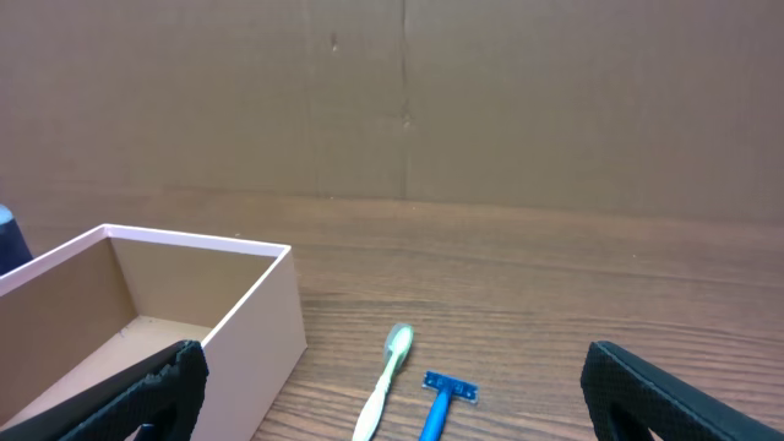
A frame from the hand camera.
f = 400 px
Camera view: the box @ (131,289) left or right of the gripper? I'm going with left.
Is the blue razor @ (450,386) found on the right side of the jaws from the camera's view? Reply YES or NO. YES
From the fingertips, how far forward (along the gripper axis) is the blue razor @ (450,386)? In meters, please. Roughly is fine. 0.15 meters ahead.
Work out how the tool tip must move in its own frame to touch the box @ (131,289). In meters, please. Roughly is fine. In the end effector's own frame, reaching the box @ (131,289) takes a move of 0.25 meters left, 0.15 meters down and 0.25 meters forward.
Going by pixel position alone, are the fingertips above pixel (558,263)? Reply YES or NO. NO.
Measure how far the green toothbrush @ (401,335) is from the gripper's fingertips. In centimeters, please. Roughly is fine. My estimate: 25 centimeters.
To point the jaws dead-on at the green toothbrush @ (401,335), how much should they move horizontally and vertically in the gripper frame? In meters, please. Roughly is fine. It's 0.01 meters right and 0.16 meters down in the gripper's frame.
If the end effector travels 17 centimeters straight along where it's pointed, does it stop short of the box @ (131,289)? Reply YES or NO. YES
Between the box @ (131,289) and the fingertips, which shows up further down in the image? The fingertips are further down in the image.
